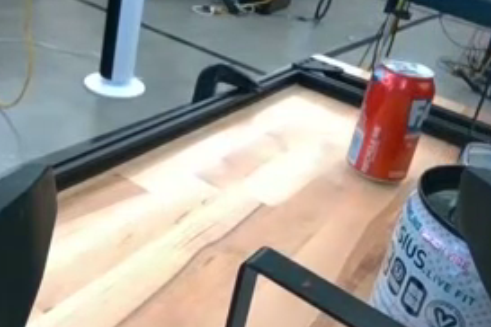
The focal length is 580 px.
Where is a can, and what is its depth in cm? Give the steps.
Position in the image: (400, 92)
Opposite edges: (372, 176), (410, 64)
Size in pixels = √((410 − 372)² + (176 − 64)²) = 118 px
Physical size ≈ 12.6 cm
Distance = focal length × physical size ÷ size in pixels = 580 × 12.6 ÷ 118 = 61.9 cm
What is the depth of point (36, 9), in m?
3.421
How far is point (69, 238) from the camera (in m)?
0.441
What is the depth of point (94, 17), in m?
3.466
